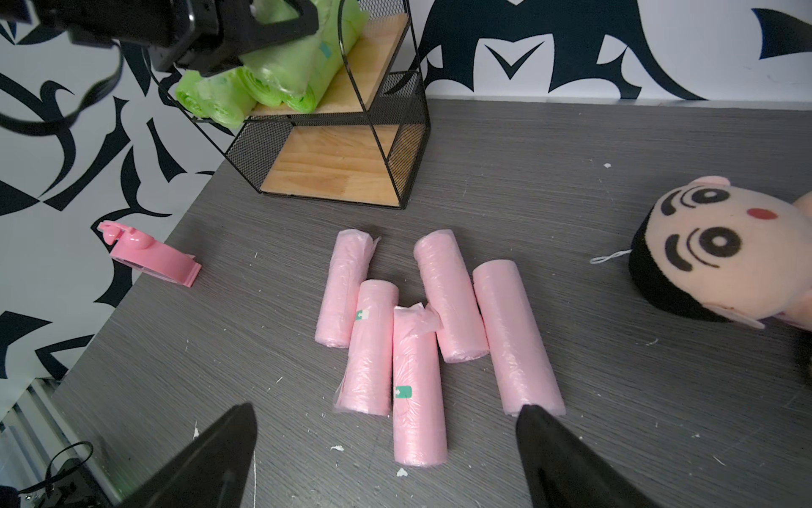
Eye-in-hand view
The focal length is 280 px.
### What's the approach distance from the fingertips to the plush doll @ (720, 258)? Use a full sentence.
The axial distance from the jaws to the plush doll @ (720, 258) is 12.7 centimetres.

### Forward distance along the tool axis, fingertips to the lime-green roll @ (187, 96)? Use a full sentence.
Along the tool axis, the lime-green roll @ (187, 96) sits beyond the tool tip by 33.0 centimetres.

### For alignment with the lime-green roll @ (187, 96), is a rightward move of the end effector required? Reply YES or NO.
NO

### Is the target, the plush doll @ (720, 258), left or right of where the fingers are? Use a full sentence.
The lateral correction needed for the plush doll @ (720, 258) is to the right.

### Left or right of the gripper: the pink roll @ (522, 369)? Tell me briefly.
Measured against the claw, the pink roll @ (522, 369) lies right.

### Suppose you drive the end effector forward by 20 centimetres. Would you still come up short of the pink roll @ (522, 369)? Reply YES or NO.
NO

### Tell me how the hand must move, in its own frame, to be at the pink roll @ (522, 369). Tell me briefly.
It's 11.8 centimetres right, 11.1 centimetres down and 12.5 centimetres forward.

